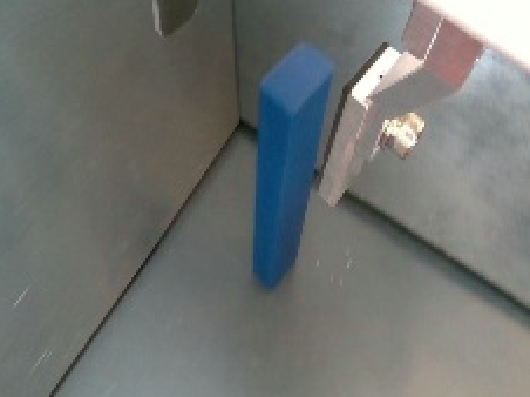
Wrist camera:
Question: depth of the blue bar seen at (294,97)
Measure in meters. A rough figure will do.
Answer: From where the picture was taken, the blue bar seen at (294,97) is about 0.17m away.

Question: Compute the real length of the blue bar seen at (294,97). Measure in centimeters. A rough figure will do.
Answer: In real life, the blue bar seen at (294,97) is about 15cm long.

